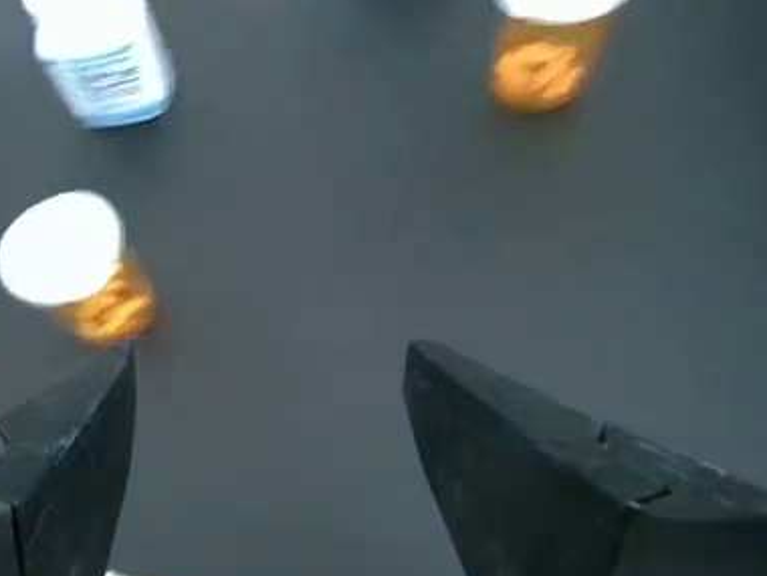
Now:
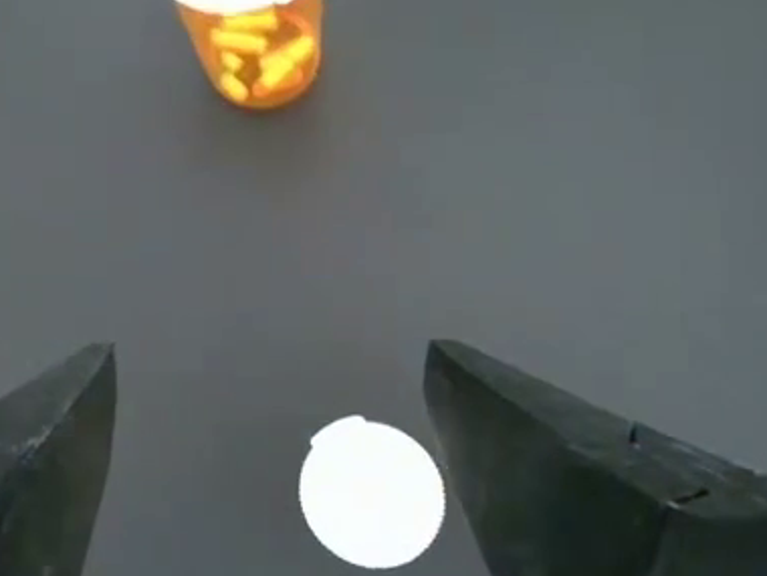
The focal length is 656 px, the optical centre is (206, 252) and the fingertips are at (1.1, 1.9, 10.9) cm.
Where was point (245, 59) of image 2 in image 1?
[102, 309]
